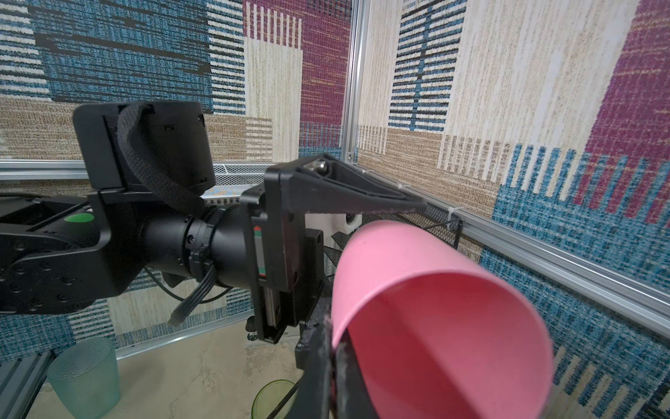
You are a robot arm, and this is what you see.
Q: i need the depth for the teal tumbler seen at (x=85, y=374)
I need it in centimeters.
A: 38.4 centimeters.
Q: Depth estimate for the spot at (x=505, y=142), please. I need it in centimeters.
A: 36.3 centimeters.
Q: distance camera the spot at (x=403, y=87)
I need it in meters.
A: 0.521 meters.
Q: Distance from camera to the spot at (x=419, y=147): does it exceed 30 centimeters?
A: Yes.
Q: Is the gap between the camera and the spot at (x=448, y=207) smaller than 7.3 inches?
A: No.
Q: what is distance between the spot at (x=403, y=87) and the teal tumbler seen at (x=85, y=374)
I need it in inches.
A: 30.2 inches.
